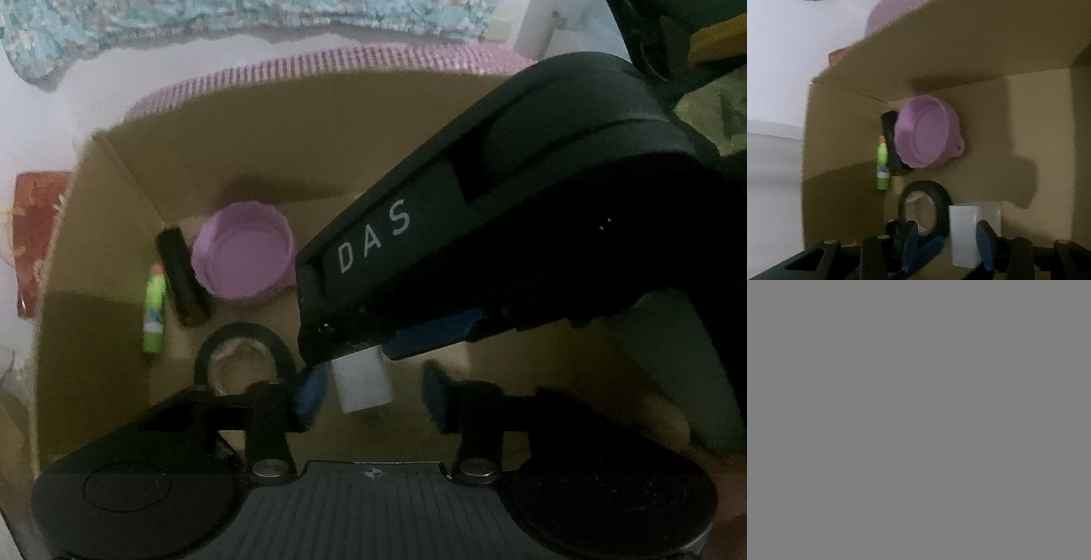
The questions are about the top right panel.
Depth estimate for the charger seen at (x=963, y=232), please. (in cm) approx. 14.8 cm
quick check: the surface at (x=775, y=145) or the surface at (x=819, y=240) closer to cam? the surface at (x=819, y=240)
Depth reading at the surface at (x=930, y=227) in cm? approx. 21.9 cm
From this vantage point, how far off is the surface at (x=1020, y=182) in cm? approx. 17.5 cm
